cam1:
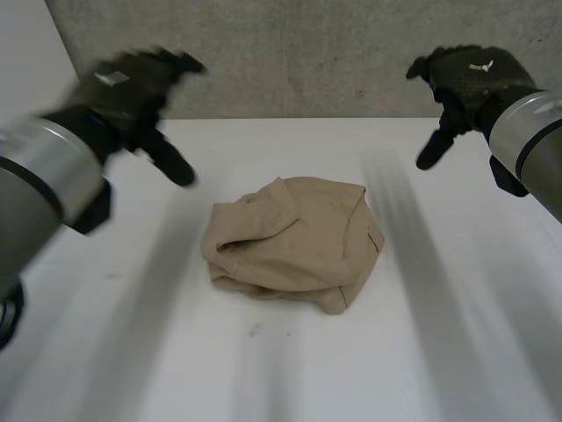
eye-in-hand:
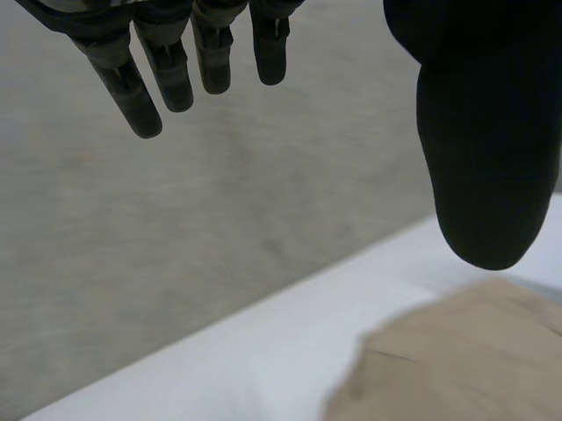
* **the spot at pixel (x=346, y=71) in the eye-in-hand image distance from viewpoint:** 789 mm
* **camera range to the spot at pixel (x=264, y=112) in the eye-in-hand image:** 730 mm
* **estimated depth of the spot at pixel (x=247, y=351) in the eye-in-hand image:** 607 mm
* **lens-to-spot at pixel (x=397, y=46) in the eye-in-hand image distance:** 834 mm
